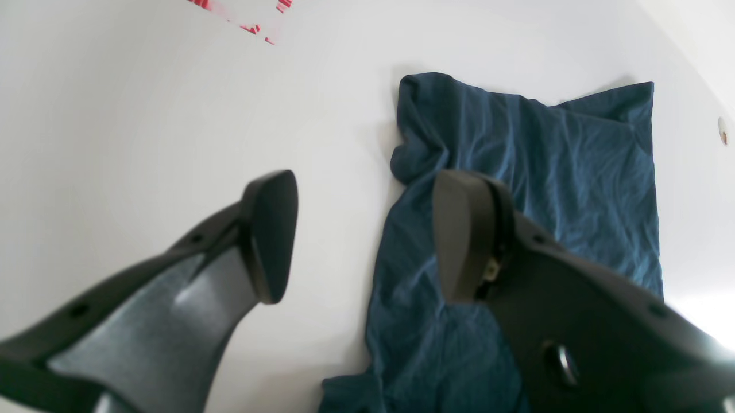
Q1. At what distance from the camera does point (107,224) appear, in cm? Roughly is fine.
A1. about 20 centimeters

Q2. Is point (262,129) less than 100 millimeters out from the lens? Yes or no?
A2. no

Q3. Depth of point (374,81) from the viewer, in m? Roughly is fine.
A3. about 0.28 meters

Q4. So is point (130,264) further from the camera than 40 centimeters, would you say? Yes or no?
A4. no

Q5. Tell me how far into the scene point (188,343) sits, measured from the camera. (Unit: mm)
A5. about 68 millimeters

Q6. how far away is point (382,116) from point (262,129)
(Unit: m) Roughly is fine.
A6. about 0.11 meters

